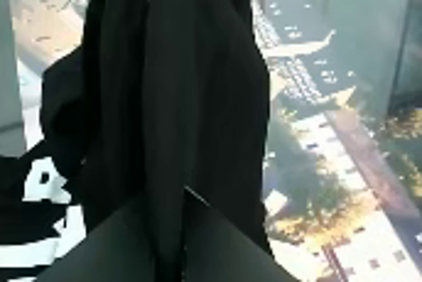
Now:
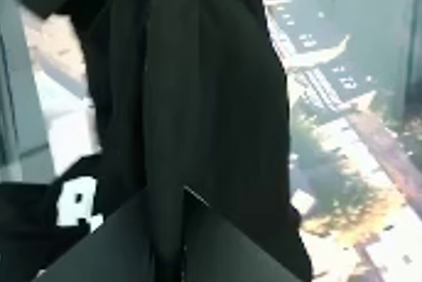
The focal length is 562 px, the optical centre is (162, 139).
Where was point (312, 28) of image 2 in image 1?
[298, 19]
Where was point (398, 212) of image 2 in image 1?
[371, 216]
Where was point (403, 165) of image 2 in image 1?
[378, 166]
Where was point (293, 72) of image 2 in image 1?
[274, 63]
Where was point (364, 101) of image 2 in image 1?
[343, 96]
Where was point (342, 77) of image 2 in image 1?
[323, 70]
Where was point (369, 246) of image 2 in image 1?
[337, 248]
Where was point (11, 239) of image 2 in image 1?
out of view
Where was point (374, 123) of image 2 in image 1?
[351, 120]
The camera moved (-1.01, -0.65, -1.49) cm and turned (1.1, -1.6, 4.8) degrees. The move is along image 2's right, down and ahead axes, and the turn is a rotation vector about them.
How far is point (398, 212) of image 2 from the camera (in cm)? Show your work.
In image 1: (371, 216)
Lens distortion: small
With the camera's turn undone = (371, 216) rotated by (-1.1, 1.6, -4.8) degrees = (396, 209)
Disparity in y = 209 - 212 = -3 px, too small to triangulate
Estimated depth ≈ 47.6 cm
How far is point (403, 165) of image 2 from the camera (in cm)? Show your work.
In image 1: (378, 166)
Lens distortion: small
With the camera's turn undone = (378, 166) rotated by (-1.1, 1.6, -4.8) degrees = (398, 158)
Disparity in y = 158 - 165 = -7 px, too small to triangulate
Estimated depth ≈ 50.5 cm
